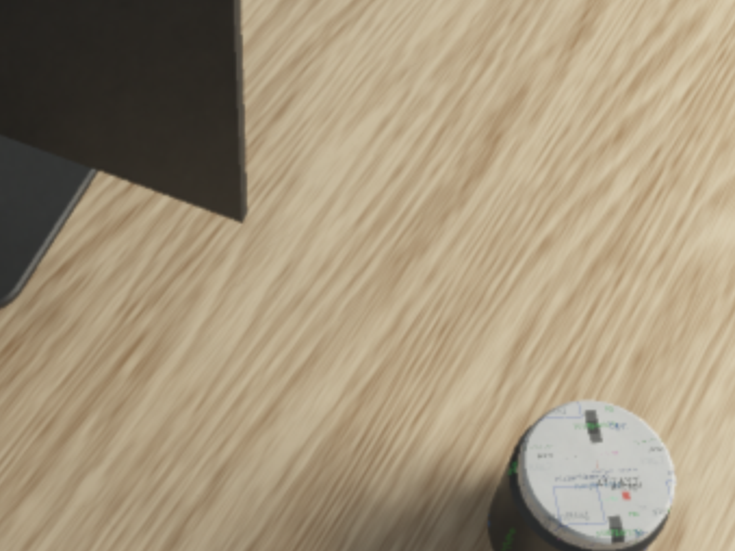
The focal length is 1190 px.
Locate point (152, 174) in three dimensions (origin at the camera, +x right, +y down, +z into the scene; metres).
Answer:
(-0.129, -0.061, 0.702)

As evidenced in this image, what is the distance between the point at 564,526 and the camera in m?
0.62

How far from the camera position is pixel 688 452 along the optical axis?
29.78 inches

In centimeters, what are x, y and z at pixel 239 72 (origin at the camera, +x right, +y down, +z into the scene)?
(-6.5, -10.3, 59.8)

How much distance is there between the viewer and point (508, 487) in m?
0.65

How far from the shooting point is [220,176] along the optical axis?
67.7 cm

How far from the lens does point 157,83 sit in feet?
2.05

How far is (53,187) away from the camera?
816 millimetres

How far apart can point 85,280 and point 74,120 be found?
14.2 cm

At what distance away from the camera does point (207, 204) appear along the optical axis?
707 mm

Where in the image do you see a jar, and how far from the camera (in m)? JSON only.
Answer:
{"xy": [579, 502], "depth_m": 0.625}

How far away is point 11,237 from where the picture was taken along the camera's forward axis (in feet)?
2.60
